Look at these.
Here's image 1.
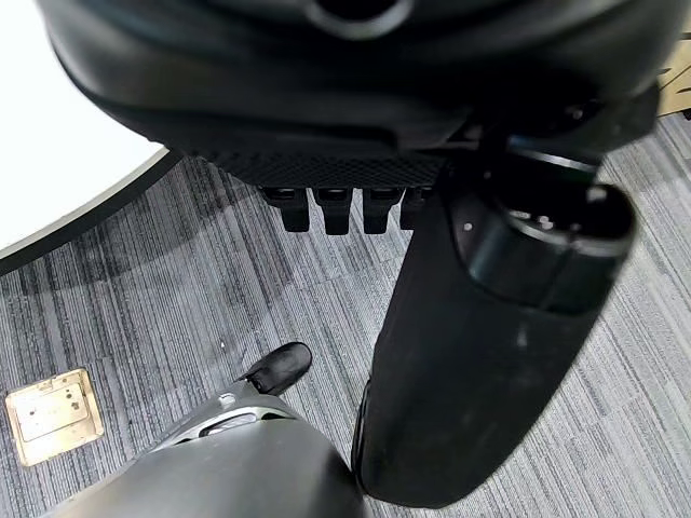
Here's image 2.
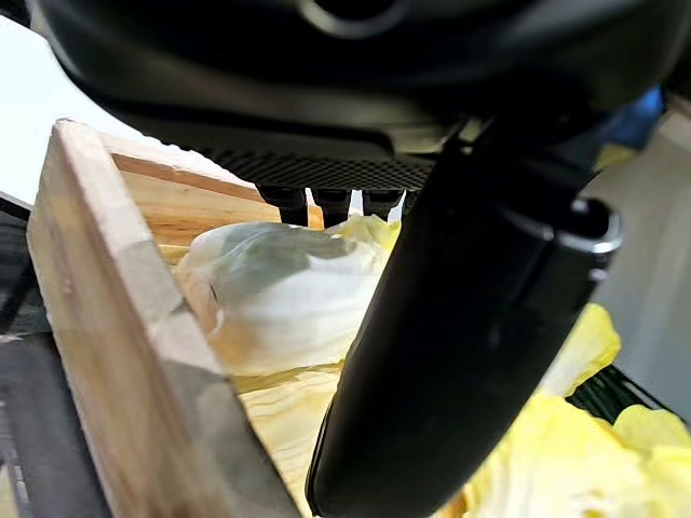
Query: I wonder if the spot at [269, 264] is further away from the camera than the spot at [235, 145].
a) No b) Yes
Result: b
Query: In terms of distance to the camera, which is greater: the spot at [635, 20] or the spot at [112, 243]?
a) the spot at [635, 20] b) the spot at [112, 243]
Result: b
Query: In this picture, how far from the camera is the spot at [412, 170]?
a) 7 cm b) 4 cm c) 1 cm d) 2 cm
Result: a
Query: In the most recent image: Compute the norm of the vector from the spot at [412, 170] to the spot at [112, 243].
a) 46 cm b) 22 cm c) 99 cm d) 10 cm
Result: d
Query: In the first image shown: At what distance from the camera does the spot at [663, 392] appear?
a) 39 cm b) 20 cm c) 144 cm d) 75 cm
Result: d
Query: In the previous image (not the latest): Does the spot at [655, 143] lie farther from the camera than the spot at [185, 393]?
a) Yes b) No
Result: a
